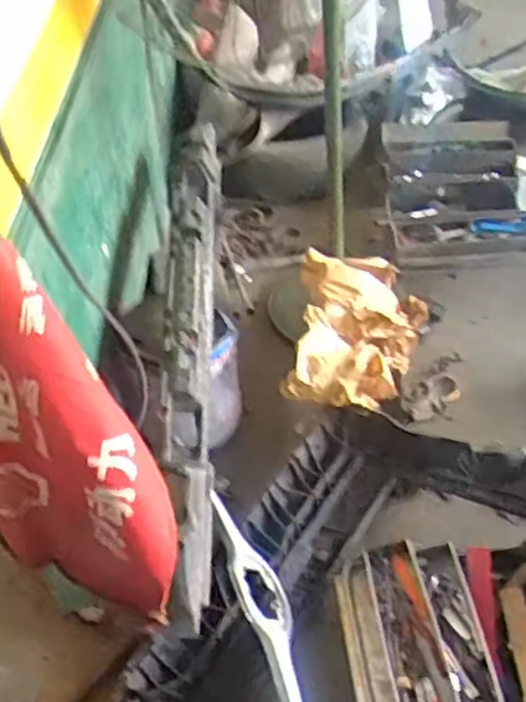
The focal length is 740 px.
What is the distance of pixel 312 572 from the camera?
1.542 meters

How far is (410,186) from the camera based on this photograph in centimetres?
239.6

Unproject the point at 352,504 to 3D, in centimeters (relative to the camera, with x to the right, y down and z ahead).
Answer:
(20.2, 34.4, 163.2)

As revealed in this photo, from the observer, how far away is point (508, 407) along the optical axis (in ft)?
6.264

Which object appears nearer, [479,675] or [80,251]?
[479,675]

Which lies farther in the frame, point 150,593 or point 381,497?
point 381,497

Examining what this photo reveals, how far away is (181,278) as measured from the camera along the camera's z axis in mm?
1587

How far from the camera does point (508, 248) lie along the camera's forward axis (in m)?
2.088

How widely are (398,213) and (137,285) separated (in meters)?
0.919

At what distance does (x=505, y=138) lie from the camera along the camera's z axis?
2555 millimetres

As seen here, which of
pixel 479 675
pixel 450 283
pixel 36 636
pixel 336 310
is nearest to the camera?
pixel 479 675

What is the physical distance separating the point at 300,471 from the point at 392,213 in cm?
108.8

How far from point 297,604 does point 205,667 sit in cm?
22.9

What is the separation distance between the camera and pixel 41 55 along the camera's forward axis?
1.280 metres

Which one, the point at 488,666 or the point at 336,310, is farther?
the point at 336,310

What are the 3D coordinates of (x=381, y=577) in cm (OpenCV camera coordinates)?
(23.1, 44.1, 140.3)

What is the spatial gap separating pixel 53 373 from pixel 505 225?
5.391 feet

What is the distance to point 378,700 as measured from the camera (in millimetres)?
1246

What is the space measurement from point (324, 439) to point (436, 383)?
39.2 cm

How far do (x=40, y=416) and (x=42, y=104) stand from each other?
68.0 centimetres

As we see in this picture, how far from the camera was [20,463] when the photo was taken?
39.75 inches

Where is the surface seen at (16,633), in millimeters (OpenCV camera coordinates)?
(-509, 584, 1512)

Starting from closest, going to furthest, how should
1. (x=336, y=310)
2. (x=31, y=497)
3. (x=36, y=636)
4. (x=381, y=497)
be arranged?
(x=31, y=497) < (x=36, y=636) < (x=381, y=497) < (x=336, y=310)
